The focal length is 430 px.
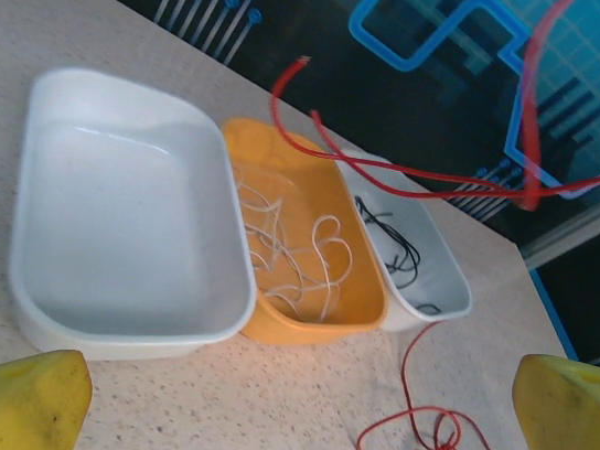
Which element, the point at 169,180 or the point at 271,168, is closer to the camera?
the point at 169,180

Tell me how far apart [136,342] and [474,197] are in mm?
761

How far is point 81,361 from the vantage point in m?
0.093

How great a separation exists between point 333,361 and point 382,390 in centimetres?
6.6

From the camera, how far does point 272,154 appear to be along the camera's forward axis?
51.4 centimetres

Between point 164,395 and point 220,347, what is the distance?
63 mm

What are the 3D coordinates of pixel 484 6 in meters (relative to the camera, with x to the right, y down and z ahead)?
(0.256, -0.304, 0.590)

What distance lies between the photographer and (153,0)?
0.568m

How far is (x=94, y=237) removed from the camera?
1.135 ft

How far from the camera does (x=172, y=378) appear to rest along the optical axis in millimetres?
322

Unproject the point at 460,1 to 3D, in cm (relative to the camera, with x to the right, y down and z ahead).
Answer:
(22.0, -30.7, 58.4)

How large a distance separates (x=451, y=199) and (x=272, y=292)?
1.832ft

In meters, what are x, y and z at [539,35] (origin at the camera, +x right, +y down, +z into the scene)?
(0.350, -0.276, 0.622)

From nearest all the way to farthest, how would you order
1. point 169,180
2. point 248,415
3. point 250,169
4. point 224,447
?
point 224,447 < point 248,415 < point 169,180 < point 250,169

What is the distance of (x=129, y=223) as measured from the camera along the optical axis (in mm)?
373

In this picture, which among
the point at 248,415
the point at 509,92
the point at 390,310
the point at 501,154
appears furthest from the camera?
the point at 501,154

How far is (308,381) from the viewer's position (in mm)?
398

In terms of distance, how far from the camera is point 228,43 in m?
0.614

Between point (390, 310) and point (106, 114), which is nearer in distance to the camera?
point (106, 114)

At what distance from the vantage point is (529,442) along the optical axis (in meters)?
0.090

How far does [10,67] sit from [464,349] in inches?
24.46

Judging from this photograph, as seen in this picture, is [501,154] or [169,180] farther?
[501,154]
